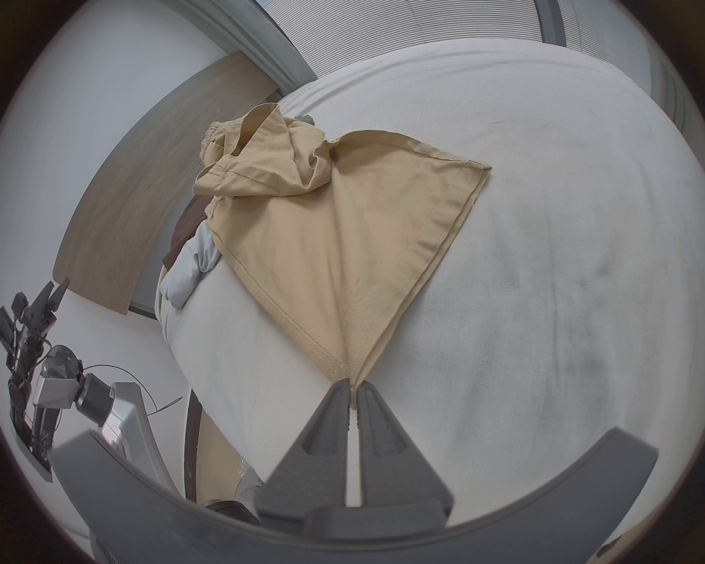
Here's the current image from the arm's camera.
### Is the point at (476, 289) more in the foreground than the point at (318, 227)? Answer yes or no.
yes

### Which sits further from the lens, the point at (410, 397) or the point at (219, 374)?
the point at (219, 374)

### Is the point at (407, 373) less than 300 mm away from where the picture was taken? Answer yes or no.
yes

